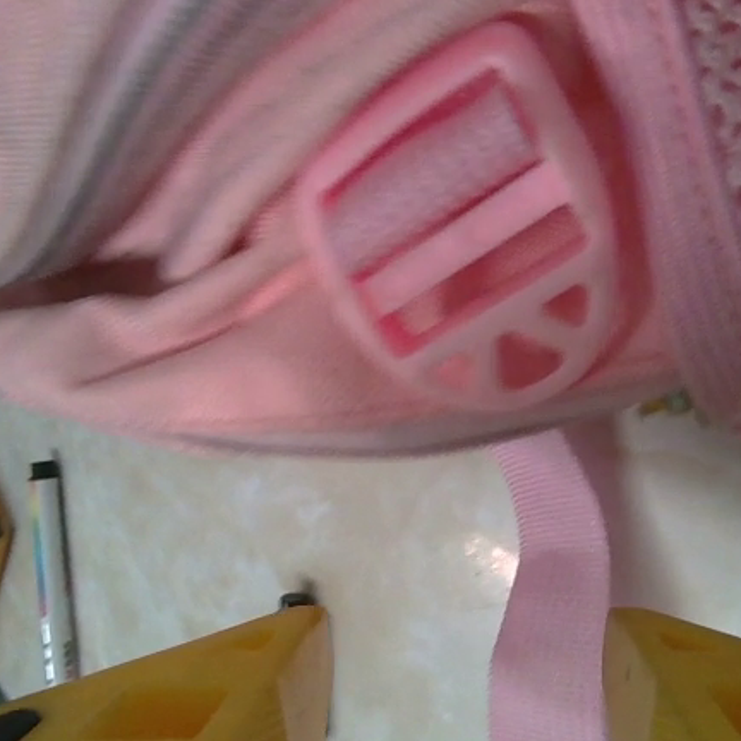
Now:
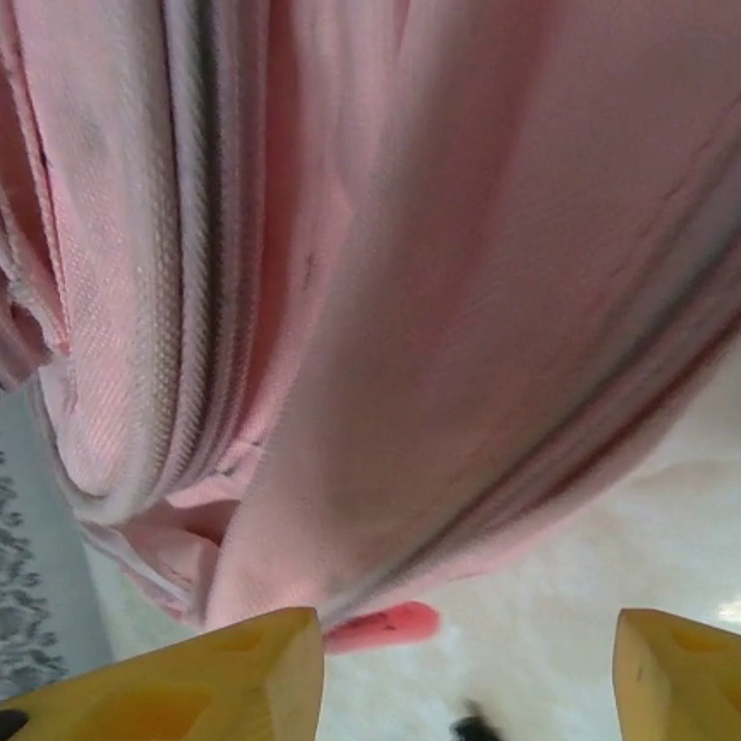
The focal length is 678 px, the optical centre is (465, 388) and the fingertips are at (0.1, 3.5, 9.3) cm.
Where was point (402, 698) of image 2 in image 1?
[223, 548]
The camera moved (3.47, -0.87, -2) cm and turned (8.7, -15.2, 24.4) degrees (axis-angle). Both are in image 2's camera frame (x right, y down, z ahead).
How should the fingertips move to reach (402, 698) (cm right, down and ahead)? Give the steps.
Match in image 1: (223, 548)
Lens distortion: small
Corrected for the turn = (223, 548) rotated by (-8.7, 15.2, -24.4) degrees = (508, 700)
Parallax in x = 508 − 402 = 106 px
Pixels from centre = 508 − 465 = 43 px
Depth = (focal length × move right − pixels from centre × move ahead) / parallax = (678 × 3.47 − 43 × (-2)) / 106 = (2352.66 − (-86)) / 106 = 2438.66 / 106 = 23.0 cm
Right of the camera = (x − centre x) × depth / focal length = (402 − 465) × 23.0 / 678 = -2.1 cm
Down from the camera = (y − centre y) × depth / focal length = (698 − 388) × 23.0 / 678 = 10.5 cm
Offset = (right, down, depth) − fingertips = (-2.1, 10.5, 23.0) − (0.1, 3.5, 9.3) = (-2.2, 7.0, 13.7) cm
Would closing now pinch that exact spot? no
